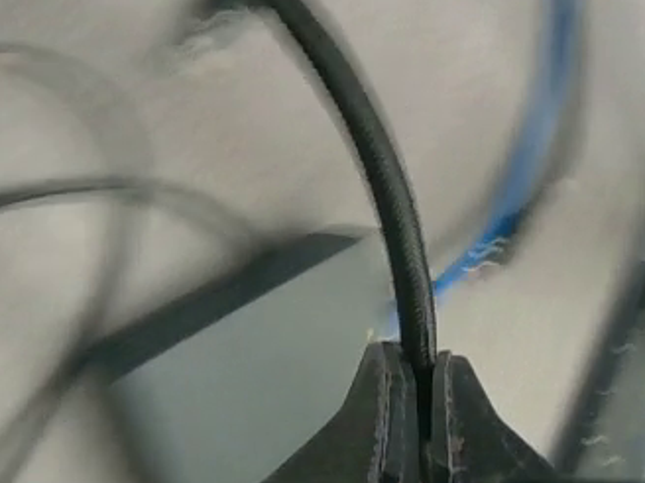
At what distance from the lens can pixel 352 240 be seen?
0.896 ft

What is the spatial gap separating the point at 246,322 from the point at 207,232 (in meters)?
0.04

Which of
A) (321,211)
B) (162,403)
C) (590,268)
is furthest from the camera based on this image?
(590,268)

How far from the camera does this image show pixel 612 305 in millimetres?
463

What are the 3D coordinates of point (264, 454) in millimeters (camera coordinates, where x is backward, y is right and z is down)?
(-253, -18, 69)

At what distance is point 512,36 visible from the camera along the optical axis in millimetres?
367

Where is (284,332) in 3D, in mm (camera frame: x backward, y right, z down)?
(-253, -12, 30)

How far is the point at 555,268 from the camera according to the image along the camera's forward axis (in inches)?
16.28

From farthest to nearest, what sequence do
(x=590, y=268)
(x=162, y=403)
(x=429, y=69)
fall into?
(x=590, y=268), (x=429, y=69), (x=162, y=403)

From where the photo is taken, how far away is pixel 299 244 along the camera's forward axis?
0.28 metres

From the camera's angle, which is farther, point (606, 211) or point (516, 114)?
point (606, 211)

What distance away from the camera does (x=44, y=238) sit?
0.23 metres

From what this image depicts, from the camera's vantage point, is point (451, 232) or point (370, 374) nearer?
point (370, 374)

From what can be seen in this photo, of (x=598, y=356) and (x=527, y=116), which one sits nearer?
(x=527, y=116)

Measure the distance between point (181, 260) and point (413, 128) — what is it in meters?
0.12

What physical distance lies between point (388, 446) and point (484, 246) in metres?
0.28

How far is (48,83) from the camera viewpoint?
22.7cm

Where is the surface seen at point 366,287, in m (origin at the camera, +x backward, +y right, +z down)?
(-0.275, 0.016, 0.016)

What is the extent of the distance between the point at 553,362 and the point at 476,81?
0.17 m

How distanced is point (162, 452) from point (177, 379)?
0.069 feet

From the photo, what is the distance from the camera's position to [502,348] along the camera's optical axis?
38.6 centimetres

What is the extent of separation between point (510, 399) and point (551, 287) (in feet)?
0.22

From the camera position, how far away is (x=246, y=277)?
264 millimetres
